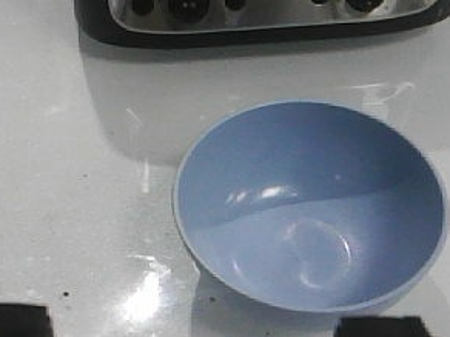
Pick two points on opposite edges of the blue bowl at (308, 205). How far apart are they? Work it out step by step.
Actual size: about 13.3 cm
Edges: (174, 207), (446, 207)
Apparent size = 446 - 174 = 272 px
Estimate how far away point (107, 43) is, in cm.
51.1
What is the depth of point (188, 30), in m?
0.493
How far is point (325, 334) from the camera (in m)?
0.388
